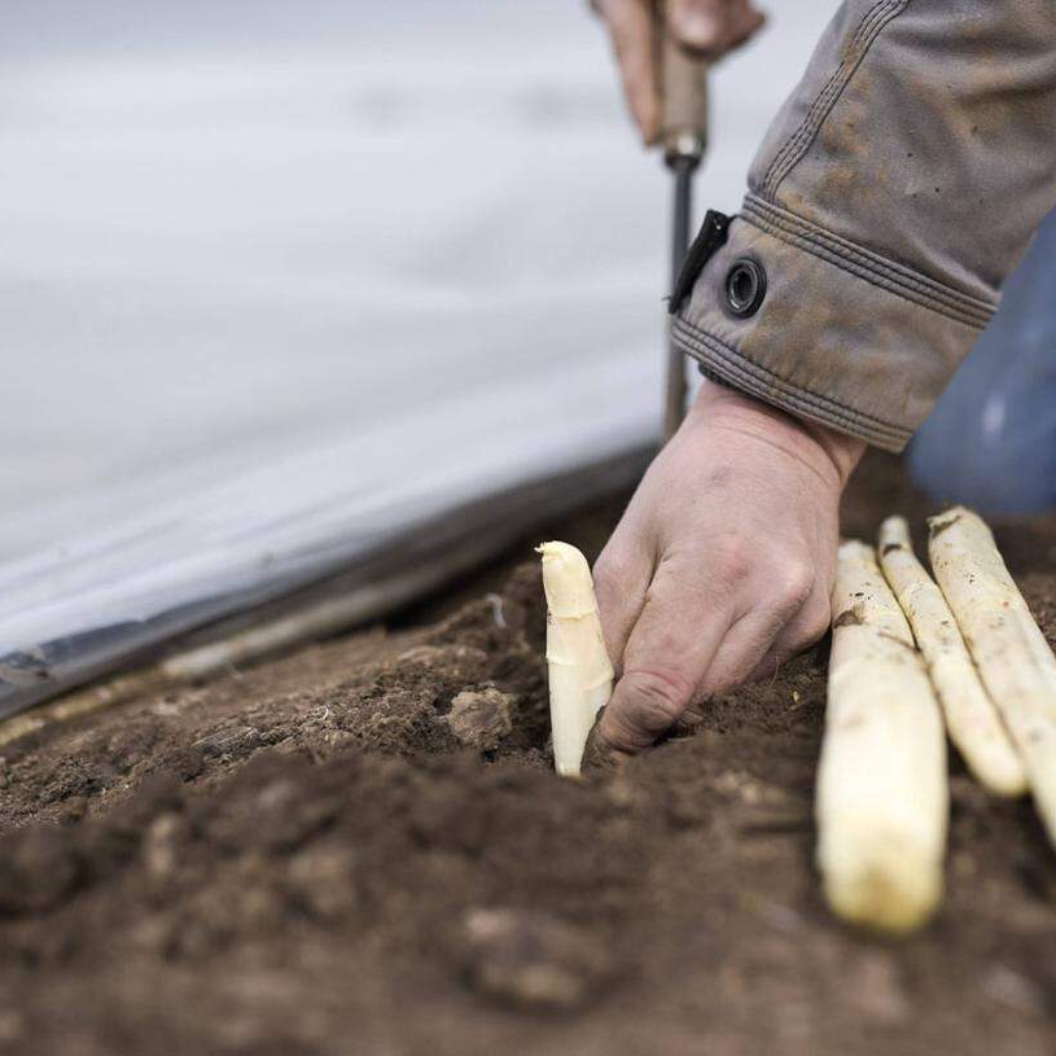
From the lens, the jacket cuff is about 0.493 m away.
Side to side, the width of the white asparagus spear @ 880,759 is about 0.033 m.
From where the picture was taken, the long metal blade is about 0.646 m away.
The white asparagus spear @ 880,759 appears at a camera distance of 0.372 m.
